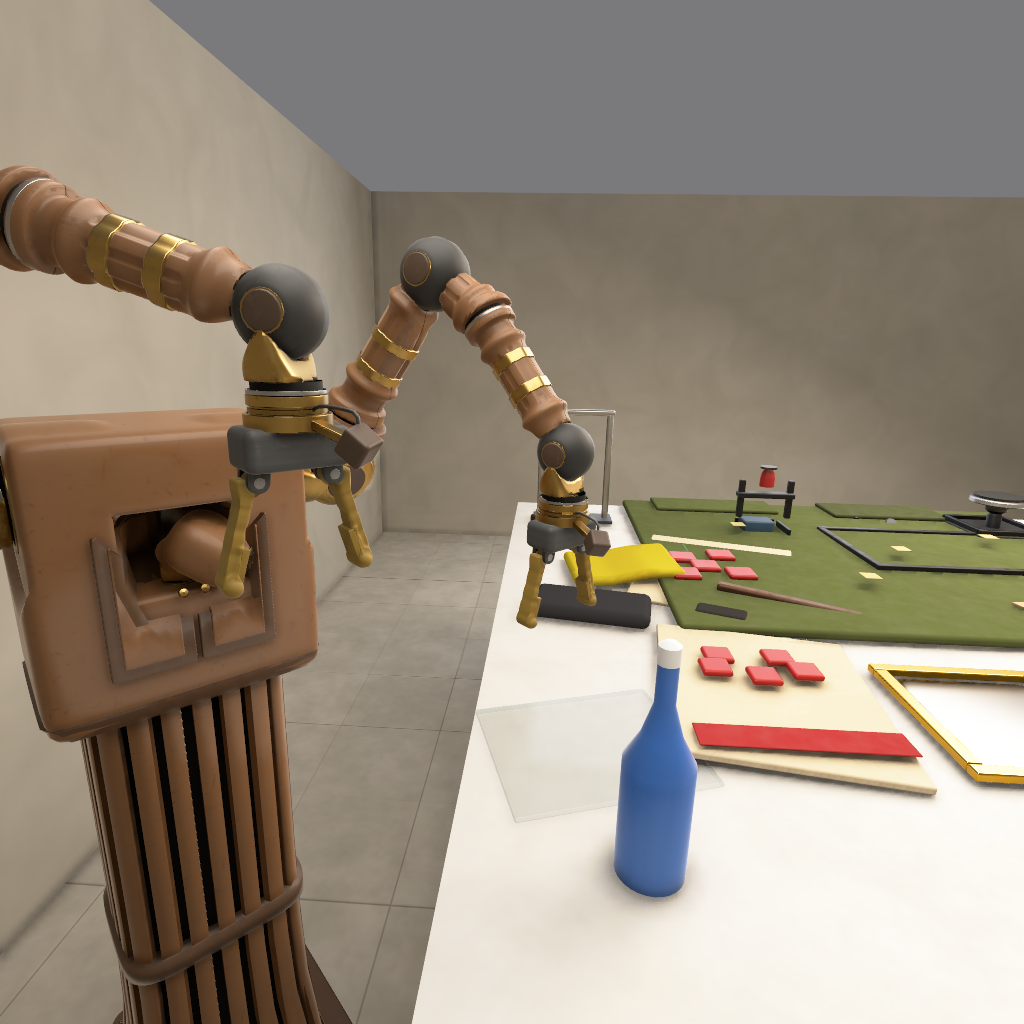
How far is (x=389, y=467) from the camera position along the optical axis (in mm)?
4902

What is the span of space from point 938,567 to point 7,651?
2717mm

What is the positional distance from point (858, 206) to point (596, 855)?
4.750m

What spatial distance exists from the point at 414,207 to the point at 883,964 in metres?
4.673

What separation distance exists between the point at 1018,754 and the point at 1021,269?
4.519 metres

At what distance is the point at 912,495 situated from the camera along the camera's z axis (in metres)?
4.719

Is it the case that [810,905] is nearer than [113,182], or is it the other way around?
[810,905]

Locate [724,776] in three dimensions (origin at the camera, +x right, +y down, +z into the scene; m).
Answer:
(0.380, 0.473, 1.118)

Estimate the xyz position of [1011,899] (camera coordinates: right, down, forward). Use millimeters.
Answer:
(702, 545, 878)

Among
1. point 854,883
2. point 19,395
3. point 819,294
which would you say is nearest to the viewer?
point 854,883

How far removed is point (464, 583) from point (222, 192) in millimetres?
2446

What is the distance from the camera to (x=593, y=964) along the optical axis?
0.773 m

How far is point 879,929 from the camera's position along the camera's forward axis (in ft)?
2.716

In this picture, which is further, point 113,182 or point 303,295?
point 113,182

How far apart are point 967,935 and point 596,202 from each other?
14.527 ft

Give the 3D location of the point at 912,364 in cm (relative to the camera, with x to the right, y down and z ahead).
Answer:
(287.2, -105.8, 448.0)

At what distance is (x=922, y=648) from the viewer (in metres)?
1.620

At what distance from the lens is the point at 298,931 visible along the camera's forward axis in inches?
40.58

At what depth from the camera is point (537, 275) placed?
14.680ft

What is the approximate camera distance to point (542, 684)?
140.8 cm

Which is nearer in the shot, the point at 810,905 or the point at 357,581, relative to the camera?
the point at 810,905

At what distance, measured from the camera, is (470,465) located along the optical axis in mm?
4860

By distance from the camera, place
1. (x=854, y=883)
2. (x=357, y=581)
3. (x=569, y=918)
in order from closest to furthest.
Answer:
(x=569, y=918) < (x=854, y=883) < (x=357, y=581)
